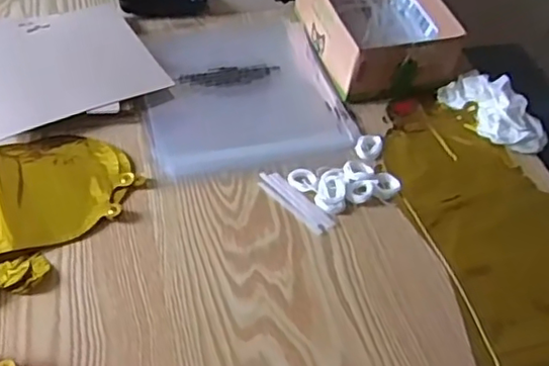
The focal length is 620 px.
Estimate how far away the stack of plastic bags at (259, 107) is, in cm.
68.3
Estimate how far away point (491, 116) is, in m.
0.623
